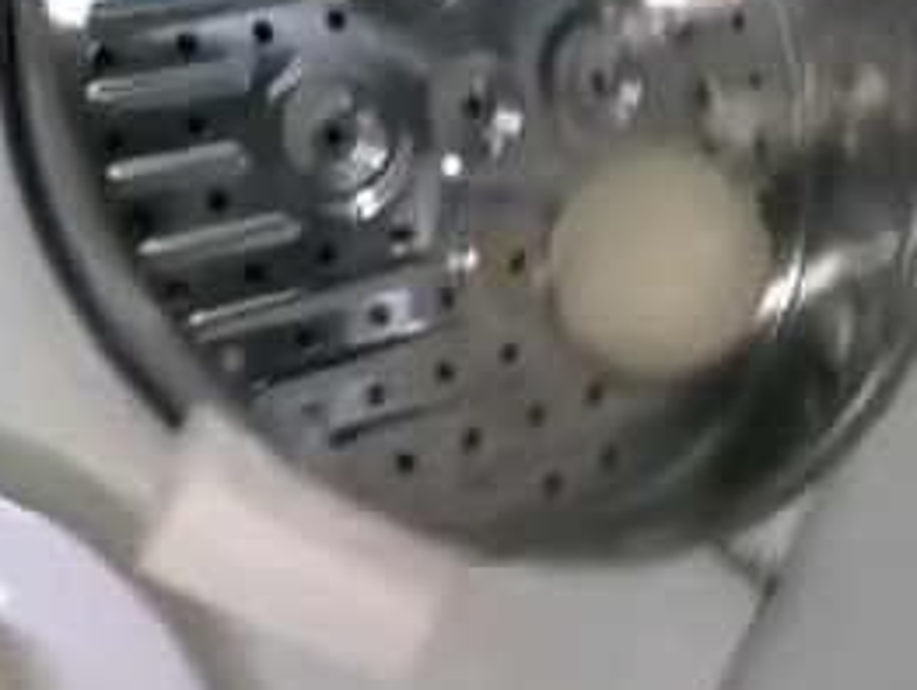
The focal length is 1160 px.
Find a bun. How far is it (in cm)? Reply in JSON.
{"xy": [659, 260], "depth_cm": 38.9}
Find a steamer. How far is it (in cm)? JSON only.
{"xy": [400, 225], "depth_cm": 36.6}
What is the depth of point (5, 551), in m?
0.43
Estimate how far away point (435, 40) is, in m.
0.37
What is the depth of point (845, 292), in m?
0.40
